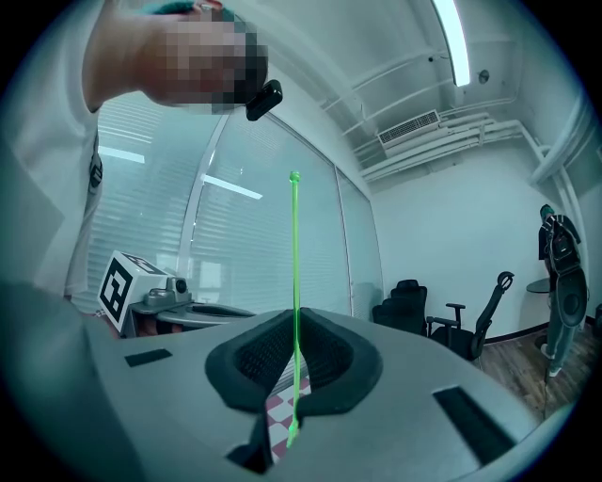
How much distance separates the camera from the spot at (x=345, y=228)?
approximately 4.0ft
Which one is farther, camera-wise: the spot at (x=327, y=153) or the spot at (x=201, y=286)?
the spot at (x=327, y=153)
In this photo, does the spot at (x=391, y=233) lie less than 9ft from the point the shot was taken from? Yes or no?
yes
Find the distance between the spot at (x=406, y=147) and the camera.
approximately 5.0ft
